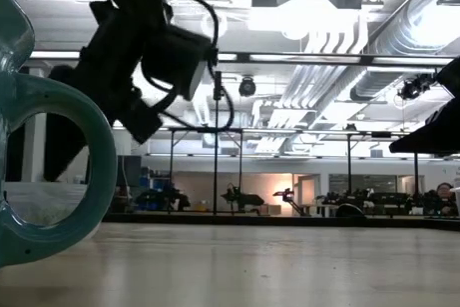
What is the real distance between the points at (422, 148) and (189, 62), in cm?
30.5
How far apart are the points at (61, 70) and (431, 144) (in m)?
0.417
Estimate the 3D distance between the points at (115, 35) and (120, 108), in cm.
8.0
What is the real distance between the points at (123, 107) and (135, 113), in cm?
1.4
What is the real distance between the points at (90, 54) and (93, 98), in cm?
9.6
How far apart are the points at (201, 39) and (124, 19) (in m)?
0.088
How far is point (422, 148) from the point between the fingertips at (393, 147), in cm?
3.4
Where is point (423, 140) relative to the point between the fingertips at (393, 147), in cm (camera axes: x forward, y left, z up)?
-2.5, -2.5, 0.6
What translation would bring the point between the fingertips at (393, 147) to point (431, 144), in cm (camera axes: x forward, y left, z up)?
-2.9, -3.2, 0.1
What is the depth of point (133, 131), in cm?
40.0
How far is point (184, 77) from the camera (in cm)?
37.0
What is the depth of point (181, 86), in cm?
38.2
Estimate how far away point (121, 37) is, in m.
0.364
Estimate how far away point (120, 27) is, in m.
0.365
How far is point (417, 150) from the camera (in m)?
0.411
